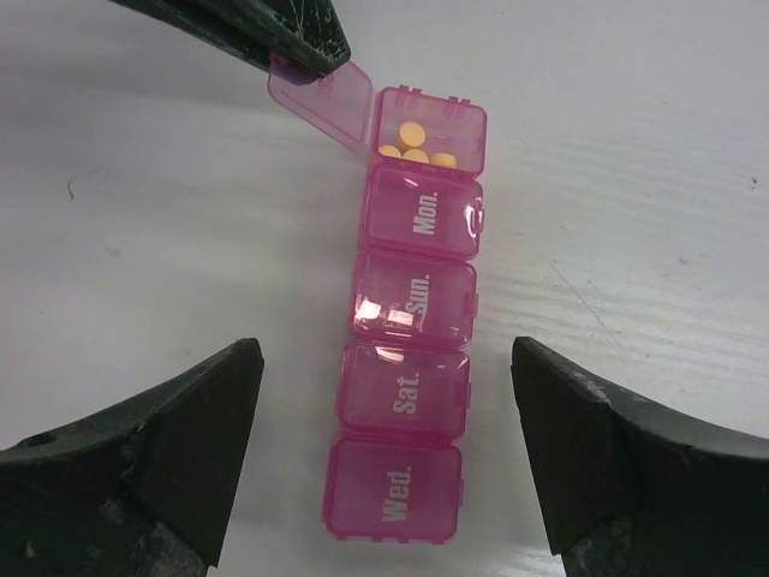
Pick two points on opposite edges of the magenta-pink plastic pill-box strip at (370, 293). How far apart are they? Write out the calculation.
Actual span ≈ 13.9 cm
Edge pixels: (363, 538), (377, 94)
Span in pixels = √((377 - 363)² + (538 - 94)²) = 444 px
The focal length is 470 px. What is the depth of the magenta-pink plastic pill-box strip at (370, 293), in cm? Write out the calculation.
Distance from the camera = focal length × actual span / span in pixels = 470 × 13.9 / 444 = 14.7 cm
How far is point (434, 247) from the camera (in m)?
0.147
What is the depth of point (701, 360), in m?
0.153
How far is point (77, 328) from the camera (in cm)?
18.0
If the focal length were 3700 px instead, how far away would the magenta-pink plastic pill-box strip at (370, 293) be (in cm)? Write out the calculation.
Distance from the camera = focal length × actual span / span in pixels = 3700 × 13.9 / 444 = 115.8 cm
